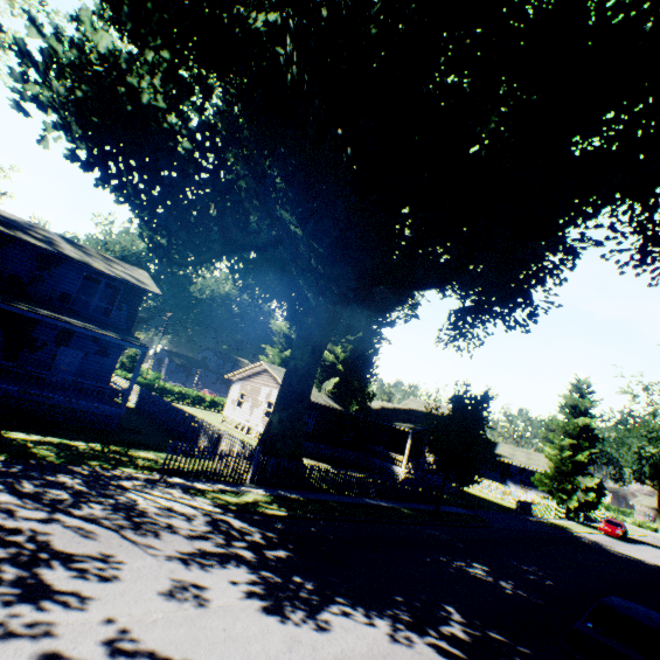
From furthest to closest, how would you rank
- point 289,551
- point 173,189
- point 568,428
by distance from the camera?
point 568,428 > point 173,189 > point 289,551

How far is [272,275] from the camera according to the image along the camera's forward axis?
22364 mm

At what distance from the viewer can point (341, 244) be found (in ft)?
50.3

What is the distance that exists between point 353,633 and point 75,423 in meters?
16.3

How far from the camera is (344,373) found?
36400mm

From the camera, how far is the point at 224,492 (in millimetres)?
13733

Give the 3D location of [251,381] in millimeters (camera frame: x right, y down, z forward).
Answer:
(-7591, 4892, 35928)

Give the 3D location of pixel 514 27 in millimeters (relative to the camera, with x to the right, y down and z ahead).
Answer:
(8741, -14397, 17702)

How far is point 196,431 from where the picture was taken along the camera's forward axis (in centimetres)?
2097

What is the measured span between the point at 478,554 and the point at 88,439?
17.2 metres

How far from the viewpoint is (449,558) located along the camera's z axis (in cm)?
1428

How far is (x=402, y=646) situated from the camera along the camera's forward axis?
747 cm

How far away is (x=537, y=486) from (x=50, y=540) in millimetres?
49856

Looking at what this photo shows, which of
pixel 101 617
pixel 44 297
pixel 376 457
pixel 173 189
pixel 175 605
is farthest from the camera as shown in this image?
pixel 376 457

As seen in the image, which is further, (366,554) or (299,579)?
(366,554)

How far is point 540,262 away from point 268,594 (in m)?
23.5

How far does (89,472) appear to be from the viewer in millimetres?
11707

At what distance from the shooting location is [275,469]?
17135mm

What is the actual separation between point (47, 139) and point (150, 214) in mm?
4332

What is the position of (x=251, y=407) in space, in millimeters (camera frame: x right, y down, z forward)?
(-7256, 7043, 34398)

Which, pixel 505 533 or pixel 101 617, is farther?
pixel 505 533

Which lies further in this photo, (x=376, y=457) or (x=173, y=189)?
(x=376, y=457)

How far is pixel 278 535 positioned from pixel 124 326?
17788 millimetres
